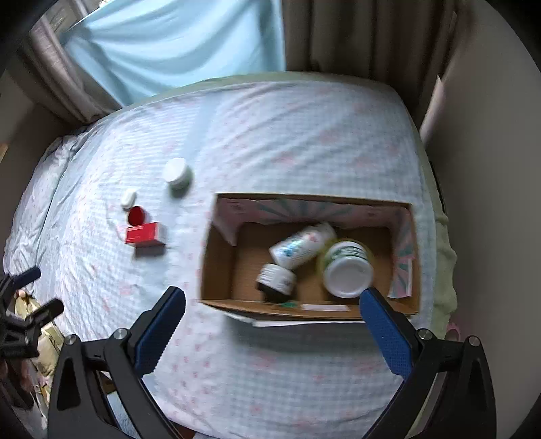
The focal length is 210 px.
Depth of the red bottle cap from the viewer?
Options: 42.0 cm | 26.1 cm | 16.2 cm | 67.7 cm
42.0 cm
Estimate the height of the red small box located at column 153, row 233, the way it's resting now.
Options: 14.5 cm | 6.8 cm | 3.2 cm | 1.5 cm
3.2 cm
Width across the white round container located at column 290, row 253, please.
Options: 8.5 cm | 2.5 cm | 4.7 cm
4.7 cm
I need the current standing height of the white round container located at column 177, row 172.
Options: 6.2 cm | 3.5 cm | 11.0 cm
3.5 cm
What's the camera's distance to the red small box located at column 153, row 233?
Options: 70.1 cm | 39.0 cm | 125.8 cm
39.0 cm
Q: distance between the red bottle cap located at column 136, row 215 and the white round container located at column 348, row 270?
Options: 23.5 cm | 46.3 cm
46.3 cm
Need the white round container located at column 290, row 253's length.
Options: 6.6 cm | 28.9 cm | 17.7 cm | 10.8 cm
10.8 cm
